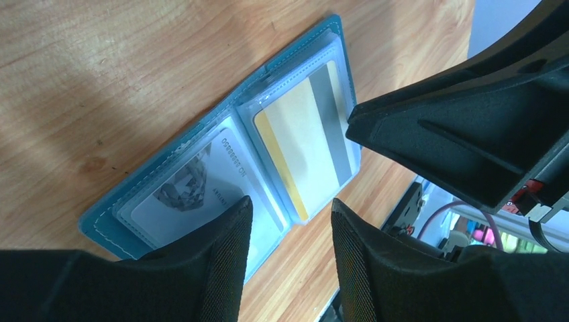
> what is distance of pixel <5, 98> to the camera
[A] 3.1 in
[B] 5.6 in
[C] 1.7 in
[A]
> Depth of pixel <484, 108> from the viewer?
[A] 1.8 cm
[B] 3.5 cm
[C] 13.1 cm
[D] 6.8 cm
[C]
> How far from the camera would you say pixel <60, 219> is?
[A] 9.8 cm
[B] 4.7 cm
[A]
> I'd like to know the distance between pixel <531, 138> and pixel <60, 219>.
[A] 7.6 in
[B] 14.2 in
[A]
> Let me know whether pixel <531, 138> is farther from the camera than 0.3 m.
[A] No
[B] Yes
[A]
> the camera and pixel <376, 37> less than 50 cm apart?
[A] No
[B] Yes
[B]
